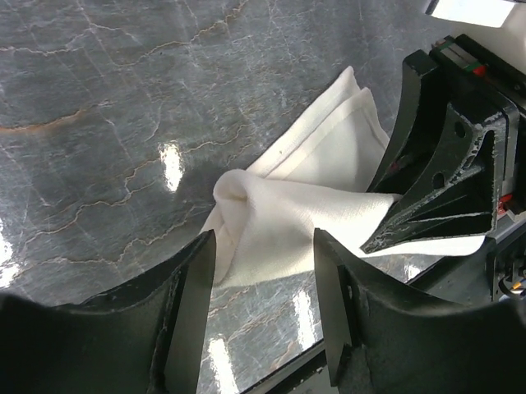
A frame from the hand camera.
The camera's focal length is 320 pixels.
Q: Left or right: which way must the jaws travel to line up with the white cloth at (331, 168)? Tell me briefly.
A: Right, that's it.
Q: how much further forward from the jaw tips to the white cloth
Tell me briefly.
A: About 7.8 centimetres along the axis.
